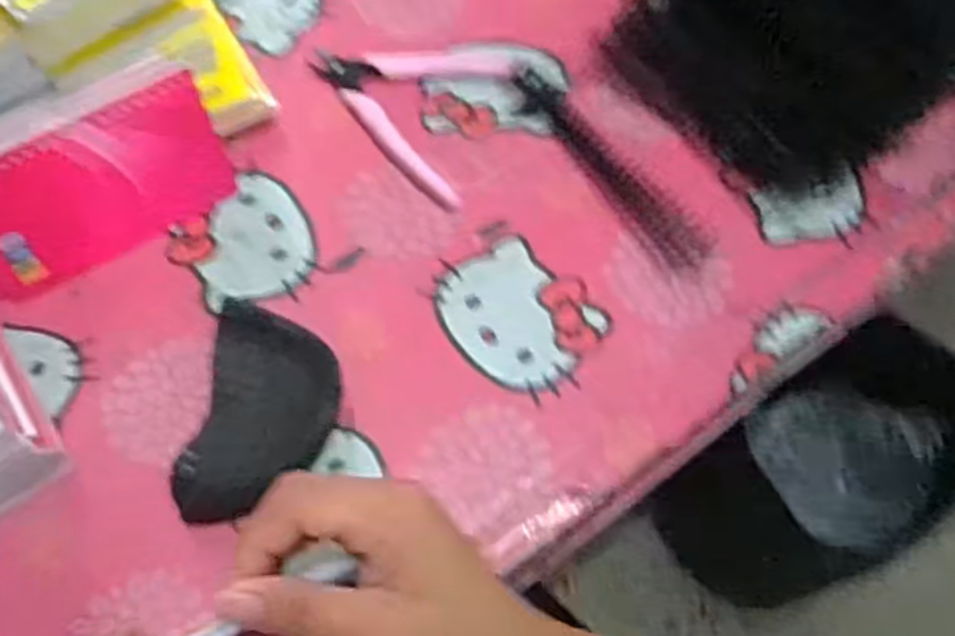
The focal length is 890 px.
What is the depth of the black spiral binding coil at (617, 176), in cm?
49.5
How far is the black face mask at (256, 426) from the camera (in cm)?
42.5
